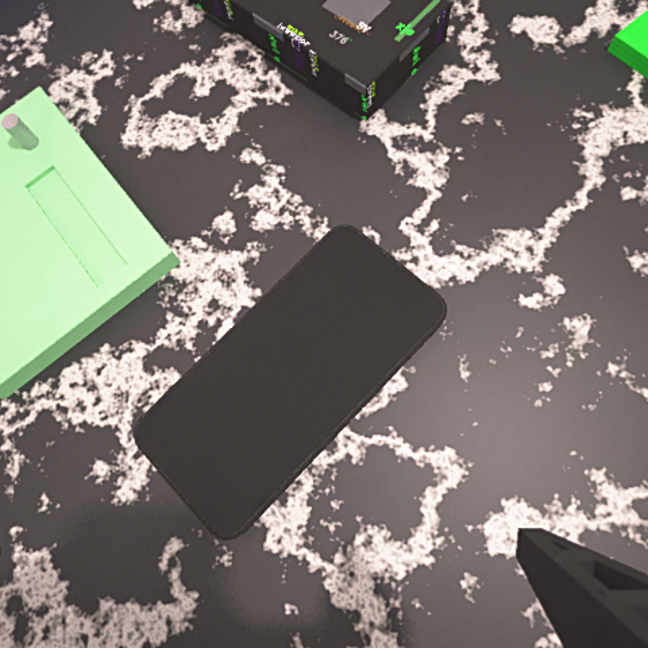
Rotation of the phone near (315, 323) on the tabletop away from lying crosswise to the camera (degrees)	46
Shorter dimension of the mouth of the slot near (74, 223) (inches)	0.7
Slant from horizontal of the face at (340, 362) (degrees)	0
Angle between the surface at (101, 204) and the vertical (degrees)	90
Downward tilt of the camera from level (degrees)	72
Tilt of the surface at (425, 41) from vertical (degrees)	1
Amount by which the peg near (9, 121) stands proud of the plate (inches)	0.7
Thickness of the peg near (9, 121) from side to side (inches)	0.4
